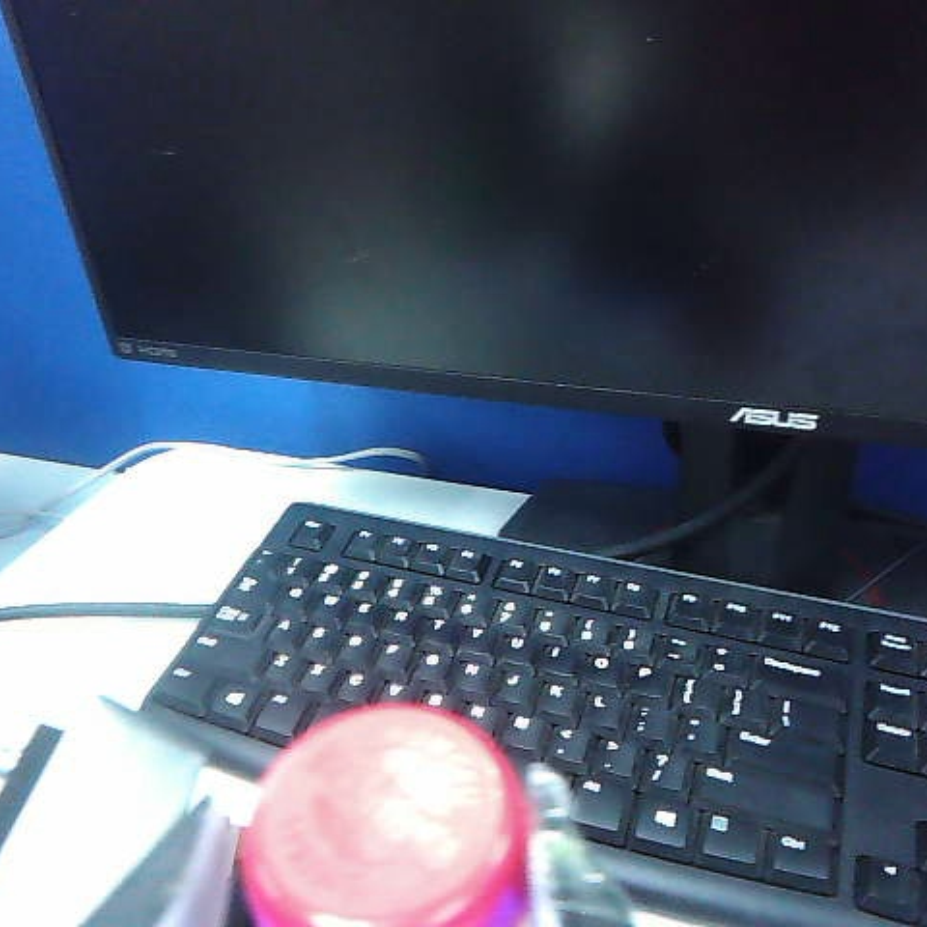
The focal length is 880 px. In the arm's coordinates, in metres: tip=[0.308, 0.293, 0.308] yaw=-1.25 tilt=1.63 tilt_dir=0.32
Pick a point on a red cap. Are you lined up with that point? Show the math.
Red cap: at (393, 819)
Spot straight below the gripper: (375, 802)
Error right in the picture ≈ 0.003 m
Error up in the picture ≈ -0.006 m
Picture right, in the arm's axes = (cos(yaw), sin(yaw)) = (cos(-1.25), sin(-1.25)) = (0.315, -0.949)
Picture up, in the arm's axes = (-sin(yaw), cos(yaw)) = (0.949, 0.315)
Move = error right × picture right + error up × picture up = 0.003 × (0.315, -0.949) + (-0.006) × (0.949, 0.315) = (-0.005, -0.005) m
Goal = tip + move = (0.308, 0.293) + (-0.005, -0.005) = (0.303, 0.288) m
Length of the move = √((-0.005)² + (-0.005)²) = 0.007 m
Lined up (within 0.02 m)? 0.007 < 0.02, so yes
